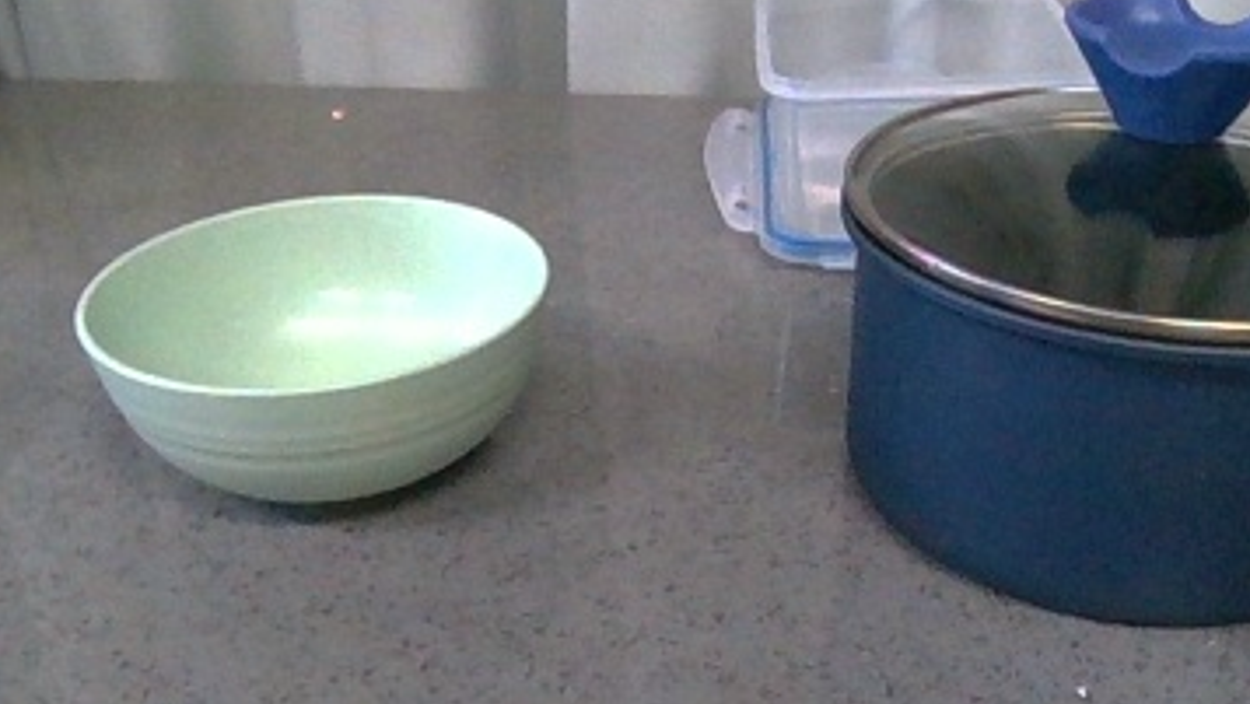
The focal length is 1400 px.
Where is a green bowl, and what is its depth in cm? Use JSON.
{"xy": [316, 334], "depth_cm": 47.2}
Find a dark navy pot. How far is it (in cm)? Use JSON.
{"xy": [1153, 415], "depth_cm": 32.5}
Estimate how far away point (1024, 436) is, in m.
0.345
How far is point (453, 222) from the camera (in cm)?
45.8
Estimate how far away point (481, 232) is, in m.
0.450
